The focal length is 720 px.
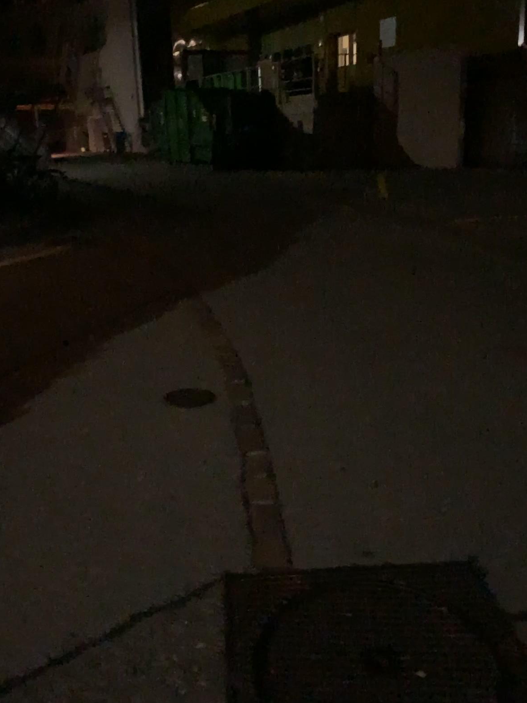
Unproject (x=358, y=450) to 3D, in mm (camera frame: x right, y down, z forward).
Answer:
(419, 436, 3209)

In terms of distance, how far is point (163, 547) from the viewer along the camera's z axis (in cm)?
250

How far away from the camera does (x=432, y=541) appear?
2544 millimetres

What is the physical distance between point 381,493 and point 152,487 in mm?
907

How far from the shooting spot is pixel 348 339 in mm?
4694

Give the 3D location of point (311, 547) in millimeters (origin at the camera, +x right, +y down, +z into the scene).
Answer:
(164, 678, 2526)

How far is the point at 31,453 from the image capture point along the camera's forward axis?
3162mm

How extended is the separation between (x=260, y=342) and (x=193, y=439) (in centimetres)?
145

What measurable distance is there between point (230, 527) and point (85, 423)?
1149 millimetres

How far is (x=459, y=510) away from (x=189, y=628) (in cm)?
114

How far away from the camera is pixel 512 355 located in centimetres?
434

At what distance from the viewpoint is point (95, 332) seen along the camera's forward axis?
489 centimetres

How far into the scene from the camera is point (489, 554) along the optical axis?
8.10ft

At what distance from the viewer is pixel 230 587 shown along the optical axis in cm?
230

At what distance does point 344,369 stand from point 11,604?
7.87ft

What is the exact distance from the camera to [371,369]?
4.15 m

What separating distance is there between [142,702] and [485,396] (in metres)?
2.47

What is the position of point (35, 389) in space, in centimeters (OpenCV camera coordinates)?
(-123, 20, 388)
